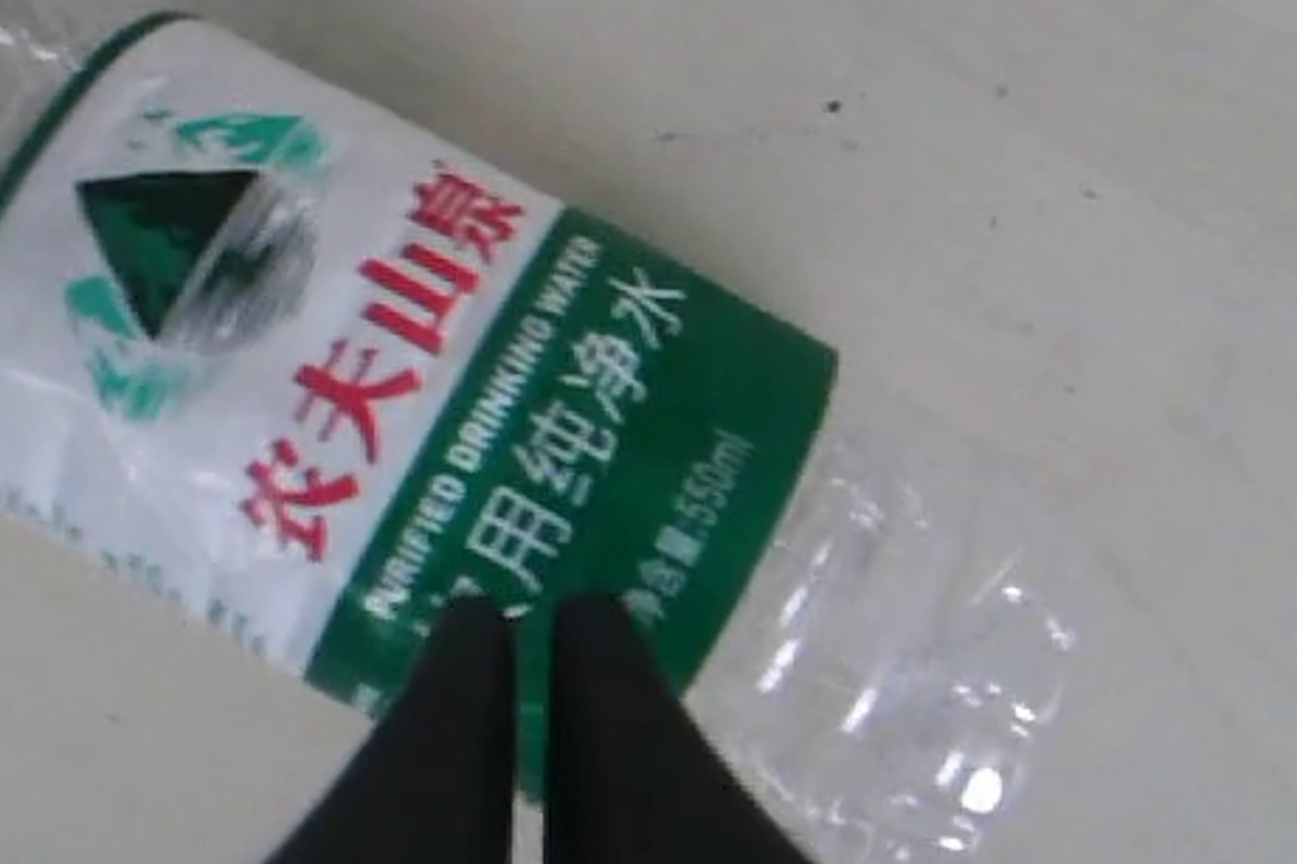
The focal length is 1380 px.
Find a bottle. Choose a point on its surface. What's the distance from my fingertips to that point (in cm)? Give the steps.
Where the fingertips would meet: at (532, 697), depth ≈ 12.0 cm
Bottle: at (178, 302), depth ≈ 15.7 cm
Ahead = object depth - fingertip depth = 15.7 - 12.0 = 3.7 cm
Right of the fingertips ≈ -4.0 cm
Down from the fingertips ≈ -3.5 cm
Straight-line distance = sqrt(ahead^2 + right^2 + down^2) = sqrt(3.7^2 + (-4.0)^2 + (-3.5)^2) = 6.5 cm
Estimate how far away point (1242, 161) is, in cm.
17.8
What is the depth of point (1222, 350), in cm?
18.4
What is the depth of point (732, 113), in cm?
18.8
